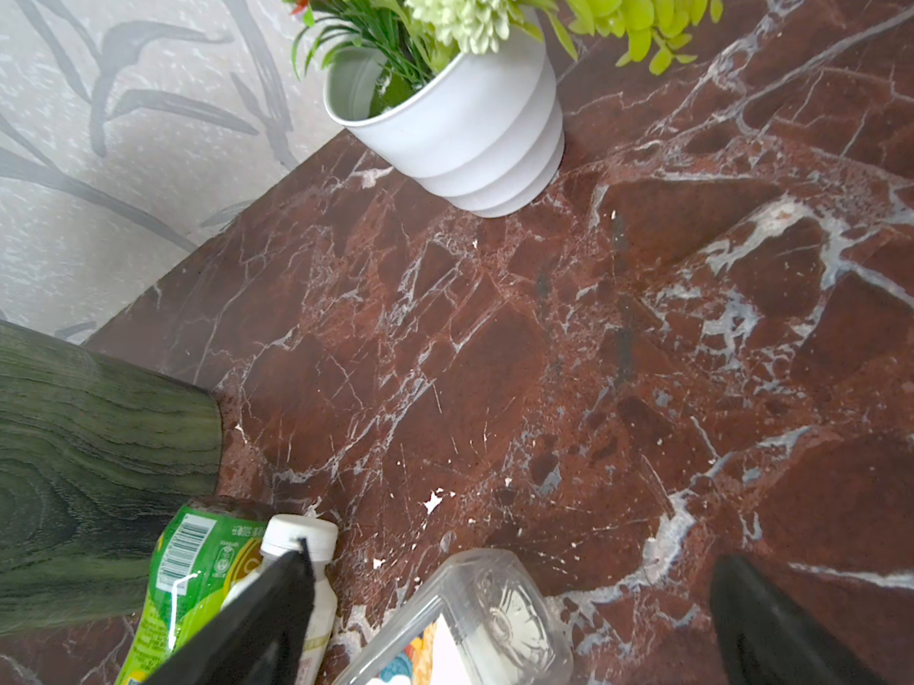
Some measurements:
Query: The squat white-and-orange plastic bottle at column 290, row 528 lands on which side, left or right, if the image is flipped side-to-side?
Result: right
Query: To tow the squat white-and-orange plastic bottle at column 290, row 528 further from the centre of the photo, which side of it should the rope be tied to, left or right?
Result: left
